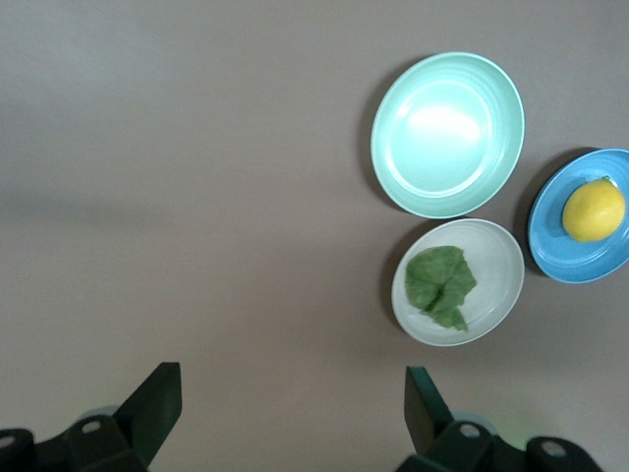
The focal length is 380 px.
(1) Is the surface at (x=386, y=131) more than 30 inches from where the picture was taken? Yes or no?
Solution: no
(2) Is the surface at (x=257, y=398) more than 40 inches from where the picture was taken? Yes or no?
Solution: no
(3) Is the surface at (x=213, y=139) more than 7.6 inches from where the picture was taken? Yes or no?
Solution: yes
(4) Is the surface at (x=60, y=376) more than 10 inches from where the picture was taken? Yes or no?
Solution: yes
